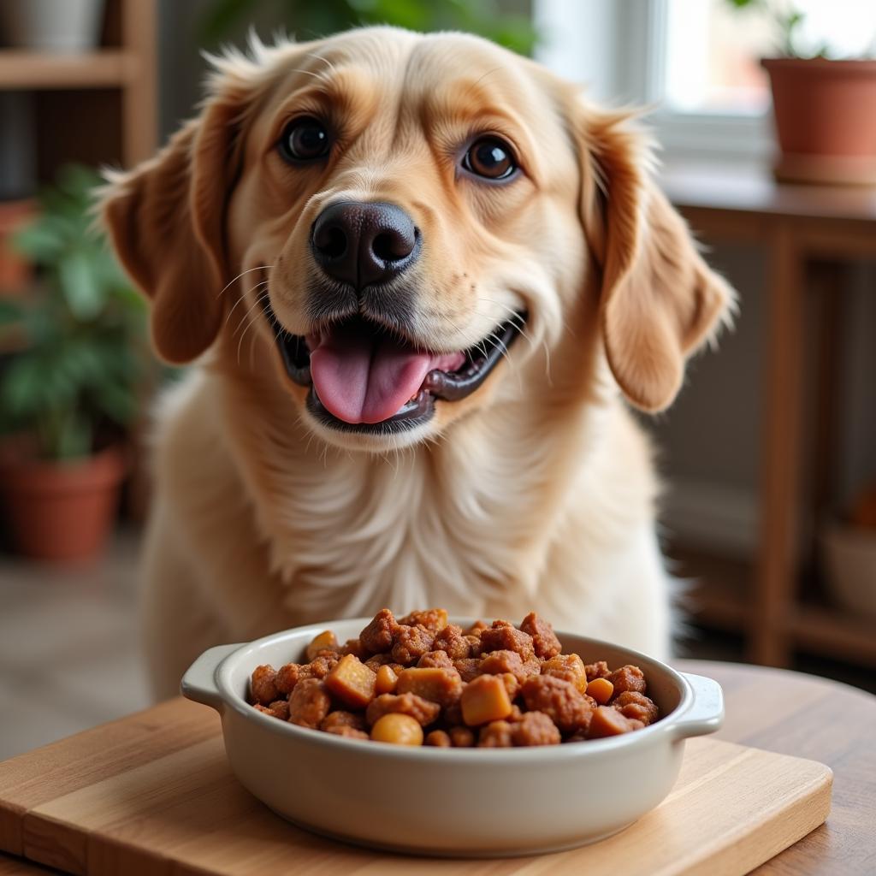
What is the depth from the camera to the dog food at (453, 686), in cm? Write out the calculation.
Opposite edges: (249, 681), (647, 681)
Actual size across the view ≈ 13.5 cm
Apparent size = 647 - 249 = 398 px
Focal length ≈ 1990 px
Depth = focal length × actual size / apparent size = 1990 × 13.5 / 398 = 67.5 cm
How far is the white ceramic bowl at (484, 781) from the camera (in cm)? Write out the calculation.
Opposite edges: (181, 686), (723, 723)
Actual size across the view ≈ 17.6 cm
Apparent size = √((723 - 181)² + (723 - 686)²) = 543 px
Depth = focal length × actual size / apparent size = 1990 × 17.6 / 543 = 64.5 cm
